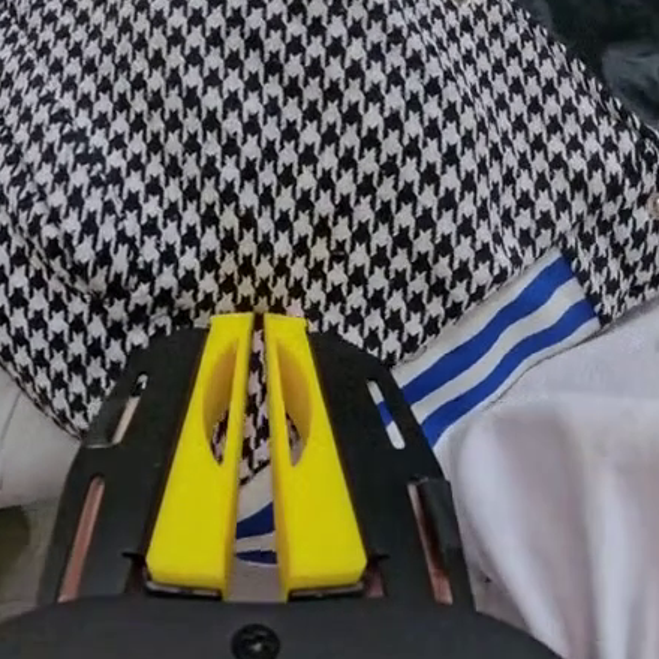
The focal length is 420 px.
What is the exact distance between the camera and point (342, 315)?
21.1cm

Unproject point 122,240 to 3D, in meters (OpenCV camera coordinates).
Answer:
(-0.098, -0.043, 0.183)

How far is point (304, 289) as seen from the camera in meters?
0.206

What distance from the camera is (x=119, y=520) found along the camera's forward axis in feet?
0.207

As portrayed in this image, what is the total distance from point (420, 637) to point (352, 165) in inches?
7.39

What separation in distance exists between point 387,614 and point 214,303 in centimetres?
17.2

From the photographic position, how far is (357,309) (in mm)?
211

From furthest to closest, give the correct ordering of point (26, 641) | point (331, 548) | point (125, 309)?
point (125, 309)
point (331, 548)
point (26, 641)

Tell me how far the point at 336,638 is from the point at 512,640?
0.026 meters

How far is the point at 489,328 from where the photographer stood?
0.742 feet

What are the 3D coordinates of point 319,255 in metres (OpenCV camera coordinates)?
(-0.004, -0.036, 0.203)

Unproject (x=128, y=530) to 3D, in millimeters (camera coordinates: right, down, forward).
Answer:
(-33, 35, 62)

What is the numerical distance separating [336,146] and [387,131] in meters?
0.026

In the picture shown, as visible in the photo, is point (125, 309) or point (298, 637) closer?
point (298, 637)

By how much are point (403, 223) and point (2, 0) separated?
276 mm

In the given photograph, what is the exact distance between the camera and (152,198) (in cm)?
18.6

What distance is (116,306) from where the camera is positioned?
0.193 metres

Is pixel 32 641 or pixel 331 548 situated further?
pixel 331 548

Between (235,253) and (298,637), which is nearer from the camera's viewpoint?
(298,637)

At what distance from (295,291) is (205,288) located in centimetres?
4.4

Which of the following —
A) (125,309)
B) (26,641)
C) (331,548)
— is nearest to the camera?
(26,641)

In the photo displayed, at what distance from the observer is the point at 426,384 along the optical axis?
9.07 inches

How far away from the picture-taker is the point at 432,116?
189mm
